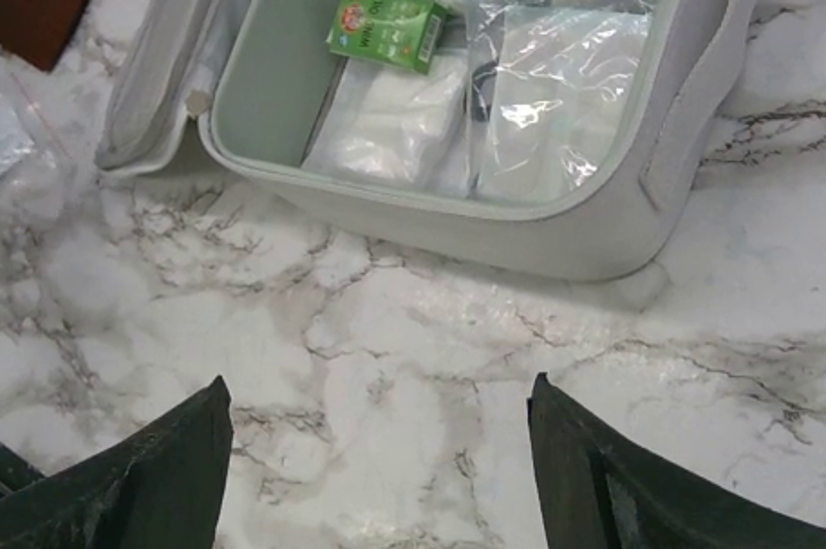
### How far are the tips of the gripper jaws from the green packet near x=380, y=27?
26.9 cm.

